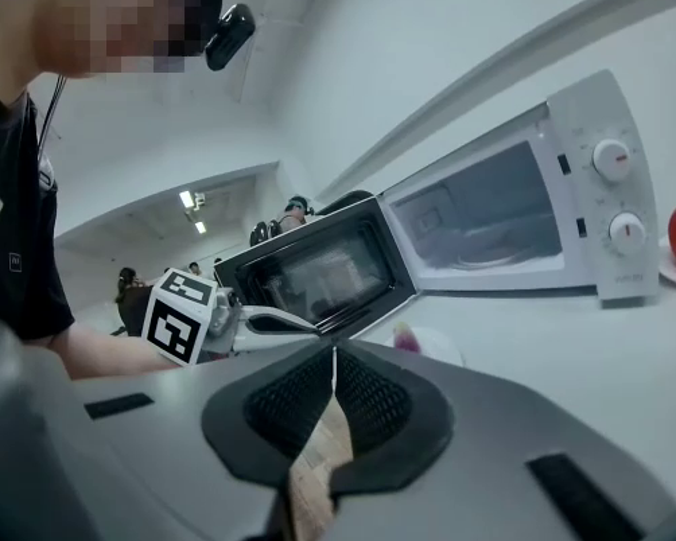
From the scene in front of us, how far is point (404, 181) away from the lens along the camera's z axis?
0.346 m

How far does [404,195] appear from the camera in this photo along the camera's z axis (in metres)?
0.371

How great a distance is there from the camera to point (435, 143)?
1.192 meters

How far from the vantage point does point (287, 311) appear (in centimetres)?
38.1

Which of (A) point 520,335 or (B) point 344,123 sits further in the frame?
(B) point 344,123

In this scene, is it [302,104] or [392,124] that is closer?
[392,124]

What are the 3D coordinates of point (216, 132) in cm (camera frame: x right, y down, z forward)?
(-153.3, -166.4, 195.0)

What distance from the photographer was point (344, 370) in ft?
0.334

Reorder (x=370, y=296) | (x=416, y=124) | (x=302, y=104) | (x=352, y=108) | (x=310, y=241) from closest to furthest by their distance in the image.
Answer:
(x=310, y=241), (x=370, y=296), (x=416, y=124), (x=352, y=108), (x=302, y=104)

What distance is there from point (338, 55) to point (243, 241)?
4.817 m

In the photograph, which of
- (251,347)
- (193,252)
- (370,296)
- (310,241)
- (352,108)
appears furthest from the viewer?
(193,252)

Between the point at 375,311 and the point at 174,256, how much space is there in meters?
5.641

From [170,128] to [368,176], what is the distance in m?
2.453

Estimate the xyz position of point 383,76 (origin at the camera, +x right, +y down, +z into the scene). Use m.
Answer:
(0.325, -1.361, 1.038)

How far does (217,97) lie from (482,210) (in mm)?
3302

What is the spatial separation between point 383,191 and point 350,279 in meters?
0.198

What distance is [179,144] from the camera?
5.700 ft

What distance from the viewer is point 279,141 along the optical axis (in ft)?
7.723

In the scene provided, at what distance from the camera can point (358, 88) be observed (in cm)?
123.1

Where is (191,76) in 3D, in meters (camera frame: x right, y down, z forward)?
(-1.766, -2.224, 1.431)

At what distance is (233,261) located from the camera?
0.334 meters

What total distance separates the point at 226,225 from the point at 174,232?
1367 millimetres

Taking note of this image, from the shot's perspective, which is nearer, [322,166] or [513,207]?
[513,207]
